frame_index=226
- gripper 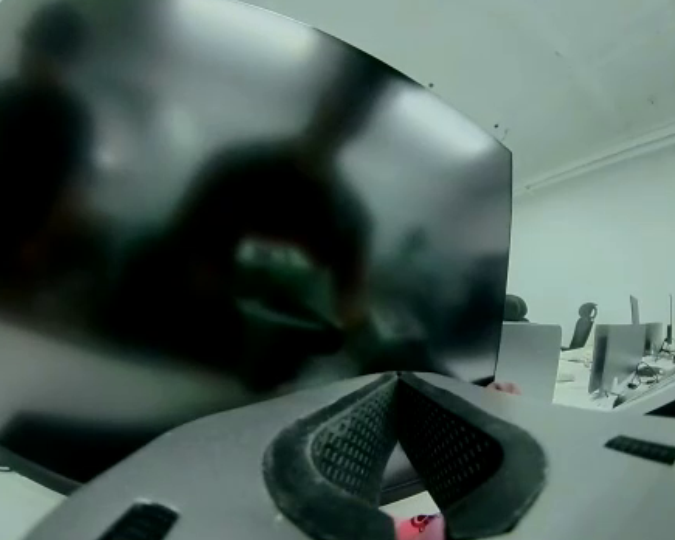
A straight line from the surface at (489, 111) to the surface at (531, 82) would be 62 centimetres long.
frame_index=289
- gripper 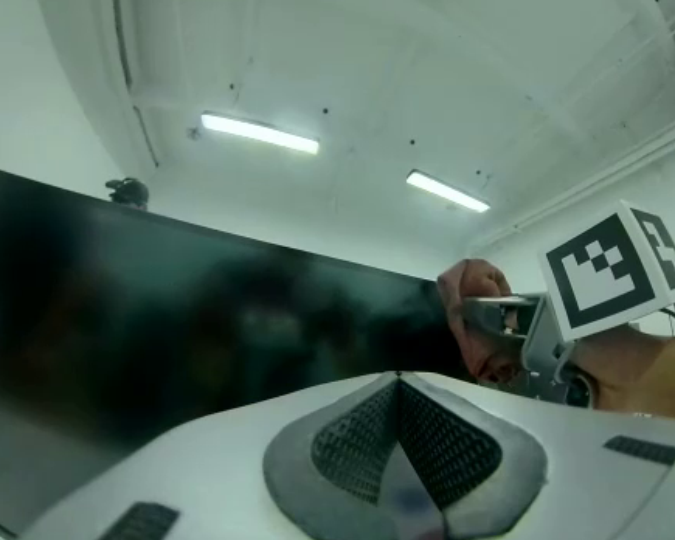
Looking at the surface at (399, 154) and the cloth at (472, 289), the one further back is the surface at (399, 154).
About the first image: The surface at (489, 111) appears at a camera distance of 207 centimetres.
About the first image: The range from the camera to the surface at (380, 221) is 17 centimetres.
